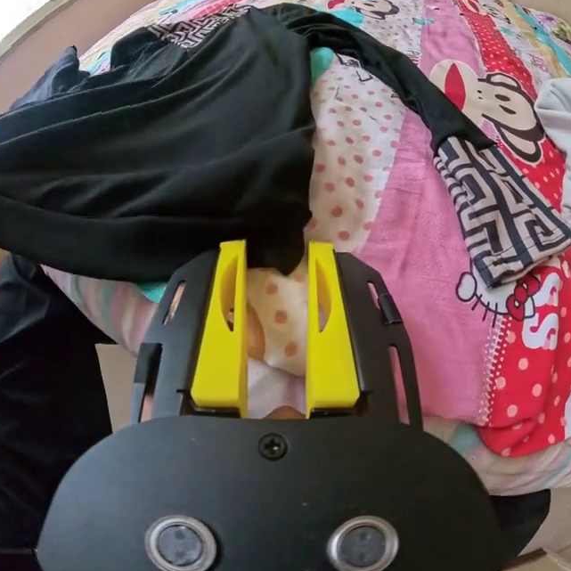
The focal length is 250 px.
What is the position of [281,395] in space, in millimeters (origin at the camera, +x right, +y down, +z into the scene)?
(-2, 71, 154)

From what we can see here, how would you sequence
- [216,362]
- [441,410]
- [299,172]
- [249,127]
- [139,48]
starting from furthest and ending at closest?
[139,48]
[249,127]
[299,172]
[441,410]
[216,362]

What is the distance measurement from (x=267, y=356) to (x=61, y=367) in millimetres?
345

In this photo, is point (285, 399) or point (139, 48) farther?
point (139, 48)

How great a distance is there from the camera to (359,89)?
22.3 centimetres

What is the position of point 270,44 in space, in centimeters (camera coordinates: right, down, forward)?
(-1.8, -35.5, 25.9)

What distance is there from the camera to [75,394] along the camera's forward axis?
0.272 m

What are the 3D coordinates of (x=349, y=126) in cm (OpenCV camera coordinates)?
(6.5, -15.3, 20.7)

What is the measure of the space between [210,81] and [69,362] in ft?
1.453

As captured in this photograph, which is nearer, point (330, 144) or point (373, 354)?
point (373, 354)

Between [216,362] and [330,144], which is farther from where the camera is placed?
[330,144]

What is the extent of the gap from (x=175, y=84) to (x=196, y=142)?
0.505 feet

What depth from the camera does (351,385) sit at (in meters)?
0.067

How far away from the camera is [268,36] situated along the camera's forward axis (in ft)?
0.878

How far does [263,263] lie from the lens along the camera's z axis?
16.8 centimetres

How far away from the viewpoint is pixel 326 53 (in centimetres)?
25.1

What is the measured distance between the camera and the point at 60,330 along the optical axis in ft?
0.907

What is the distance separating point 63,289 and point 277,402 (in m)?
0.301

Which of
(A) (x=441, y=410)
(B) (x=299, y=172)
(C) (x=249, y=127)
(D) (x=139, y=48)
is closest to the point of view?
(A) (x=441, y=410)

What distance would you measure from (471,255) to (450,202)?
0.050 metres

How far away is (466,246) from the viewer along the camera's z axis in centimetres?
15.7

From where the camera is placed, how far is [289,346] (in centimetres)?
14.7

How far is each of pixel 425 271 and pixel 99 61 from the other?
943 millimetres
